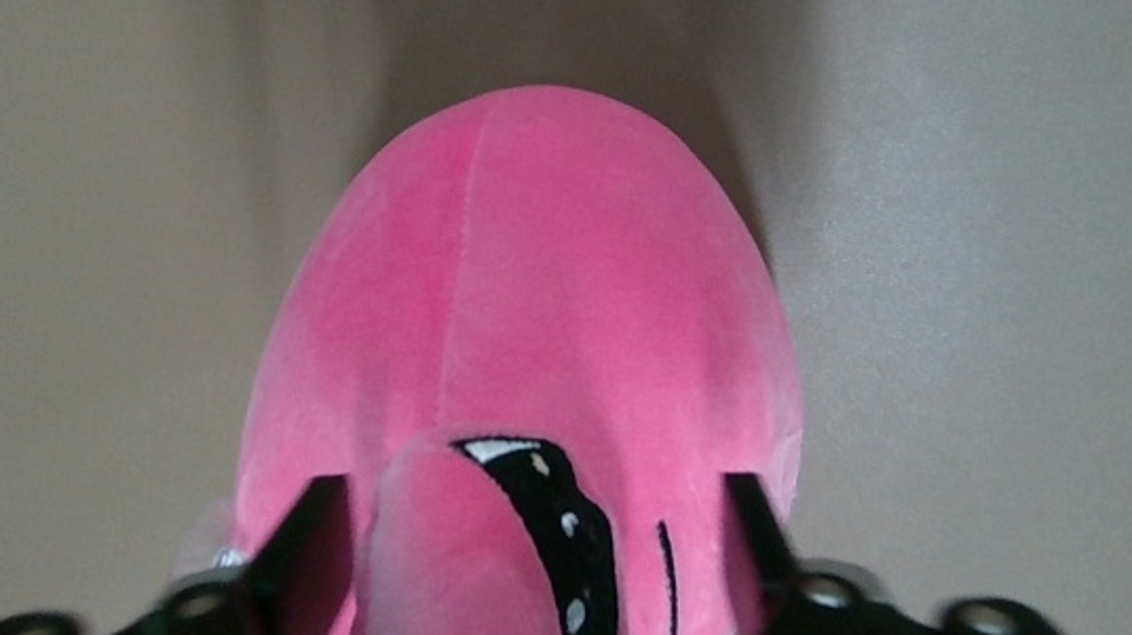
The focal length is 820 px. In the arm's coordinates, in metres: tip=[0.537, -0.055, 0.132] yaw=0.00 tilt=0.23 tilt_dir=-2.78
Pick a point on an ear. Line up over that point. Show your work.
Ear: at (455, 629)
Spot straight below the gripper: (536, 502)
Offset right in the image ≈ 0.002 m
Offset up in the image ≈ 0.010 m (measured parallel to the ground, though from here the point appears below the landing spot)
Image right, in the arm's axes = (cos(yaw), sin(yaw)) = (cos(0.00), sin(0.00)) = (1.000, 0.000)
Image up, in the arm's axes = (-sin(yaw), cos(yaw)) = (0.000, 1.000)
Move = offset right × image right + offset up × image up = 0.002 × (1.000, 0.000) + 0.010 × (0.000, 1.000) = (0.002, 0.010) m
Target = tip + move = (0.537, -0.055) + (0.002, 0.010) = (0.539, -0.045) m
Distance to move = √(0.002² + 0.010²) = 0.010 m
Lined up to begin with (within 0.02 m)? 0.010 < 0.02, so yes
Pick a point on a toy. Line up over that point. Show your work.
Toy: at (531, 340)
Spot straight below the gripper: (536, 502)
Offset right in the image ≈ -0.003 m
Offset up in the image ≈ 0.031 m
Image right, in the arm's axes = (cos(yaw), sin(yaw)) = (cos(0.00), sin(0.00)) = (1.000, 0.000)
Image up, in the arm's axes = (-sin(yaw), cos(yaw)) = (0.000, 1.000)
Move = offset right × image right + offset up × image up = -0.003 × (1.000, 0.000) + 0.031 × (0.000, 1.000) = (-0.003, 0.031) m
Target = tip + move = (0.537, -0.055) + (-0.003, 0.031) = (0.534, -0.024) m
Distance to move = √((-0.003)² + 0.031²) = 0.031 m
Lined up to begin with (within 0.02 m)? 0.031 ≥ 0.02, so no
